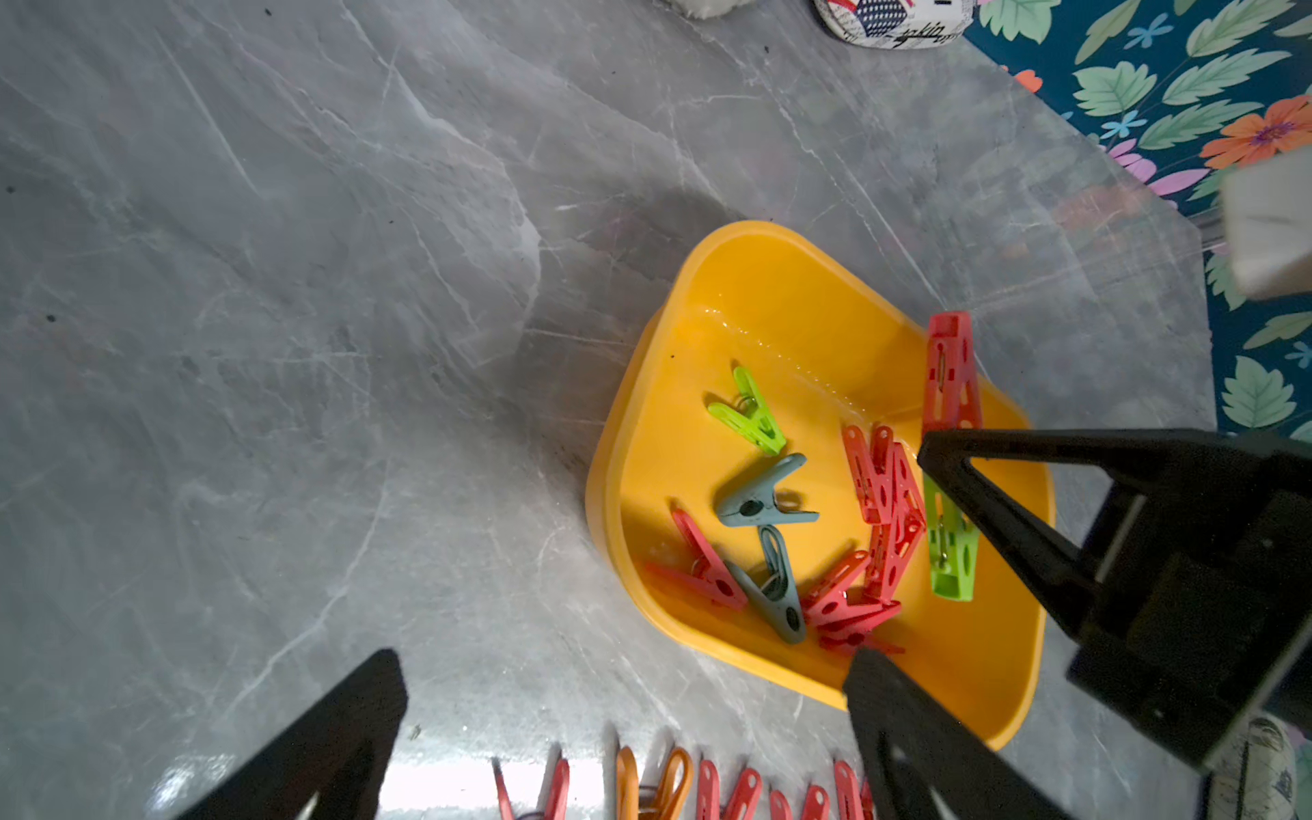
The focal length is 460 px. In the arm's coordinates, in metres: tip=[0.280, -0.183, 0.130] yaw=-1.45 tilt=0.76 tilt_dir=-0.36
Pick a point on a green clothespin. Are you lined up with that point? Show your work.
Green clothespin: at (754, 422)
Going straight down, the gripper lands at: (525, 585)
Error right in the image ≈ 0.112 m
Error up in the image ≈ 0.072 m
Image right, in the arm's axes = (cos(yaw), sin(yaw)) = (cos(-1.45), sin(-1.45)) = (0.121, -0.993)
Image up, in the arm's axes = (-sin(yaw), cos(yaw)) = (0.993, 0.121)
Move = error right × image right + error up × image up = 0.112 × (0.121, -0.993) + 0.072 × (0.993, 0.121) = (0.085, -0.103) m
New position = tip + move = (0.280, -0.183) + (0.085, -0.103) = (0.365, -0.286) m
Distance to move = √(0.085² + (-0.103)²) = 0.134 m
Lined up (within 0.02 m)? 0.134 ≥ 0.02, so no
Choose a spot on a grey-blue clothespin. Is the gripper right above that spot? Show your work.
Grey-blue clothespin: at (749, 508)
Going straight down, the gripper lands at: (525, 585)
Error right in the image ≈ 0.110 m
Error up in the image ≈ 0.030 m
Image right, in the arm's axes = (cos(yaw), sin(yaw)) = (cos(-1.45), sin(-1.45)) = (0.121, -0.993)
Image up, in the arm's axes = (-sin(yaw), cos(yaw)) = (0.993, 0.121)
Move = error right × image right + error up × image up = 0.110 × (0.121, -0.993) + 0.030 × (0.993, 0.121) = (0.043, -0.106) m
New position = tip + move = (0.280, -0.183) + (0.043, -0.106) = (0.323, -0.289) m
Distance to move = √(0.043² + (-0.106)²) = 0.114 m
Lined up (within 0.02 m)? 0.114 ≥ 0.02, so no
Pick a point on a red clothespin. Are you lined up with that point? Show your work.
Red clothespin: at (708, 579)
Going straight down, the gripper lands at: (525, 585)
Error right in the image ≈ 0.083 m
Error up in the image ≈ -0.001 m
Image right, in the arm's axes = (cos(yaw), sin(yaw)) = (cos(-1.45), sin(-1.45)) = (0.121, -0.993)
Image up, in the arm's axes = (-sin(yaw), cos(yaw)) = (0.993, 0.121)
Move = error right × image right + error up × image up = 0.083 × (0.121, -0.993) + (-0.001) × (0.993, 0.121) = (0.009, -0.083) m
New position = tip + move = (0.280, -0.183) + (0.009, -0.083) = (0.289, -0.266) m
Distance to move = √(0.009² + (-0.083)²) = 0.083 m
Lined up (within 0.02 m)? 0.083 ≥ 0.02, so no
